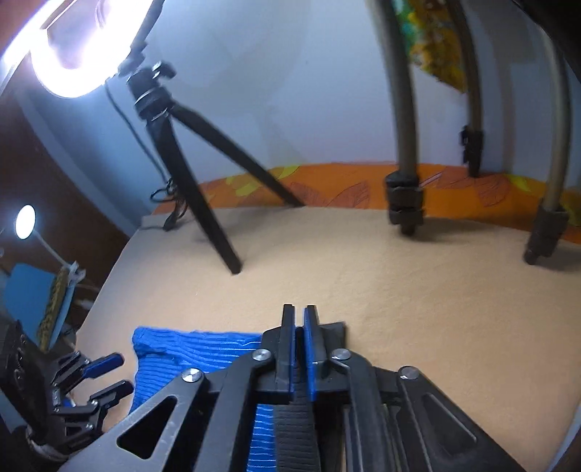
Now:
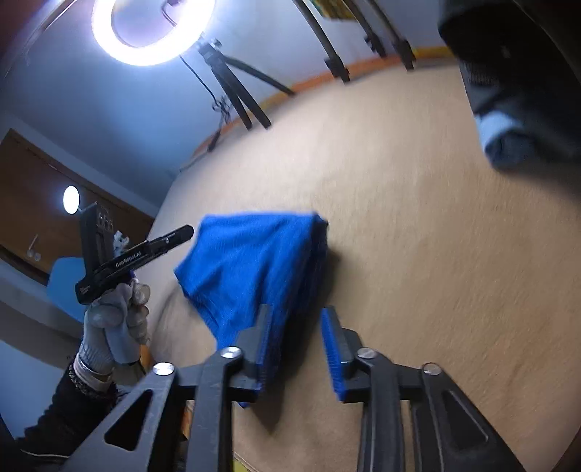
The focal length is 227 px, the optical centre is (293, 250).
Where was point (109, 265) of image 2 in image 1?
moved
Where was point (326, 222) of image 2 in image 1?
out of view
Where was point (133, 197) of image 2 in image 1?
[103, 210]
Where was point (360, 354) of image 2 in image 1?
on the gripper
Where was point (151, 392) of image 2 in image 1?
on the gripper
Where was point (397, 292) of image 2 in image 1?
out of view
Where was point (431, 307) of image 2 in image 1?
out of view
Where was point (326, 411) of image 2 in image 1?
out of view
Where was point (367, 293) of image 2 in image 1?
out of view
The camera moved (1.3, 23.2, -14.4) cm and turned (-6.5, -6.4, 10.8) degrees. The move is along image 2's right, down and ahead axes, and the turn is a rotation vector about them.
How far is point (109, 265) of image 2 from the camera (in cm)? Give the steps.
Same point in image 1: it moved, so can't triangulate
Depth ≈ 18.3 cm
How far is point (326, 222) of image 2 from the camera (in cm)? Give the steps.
Same point in image 1: out of view, so can't triangulate
Depth ≈ 17.0 cm
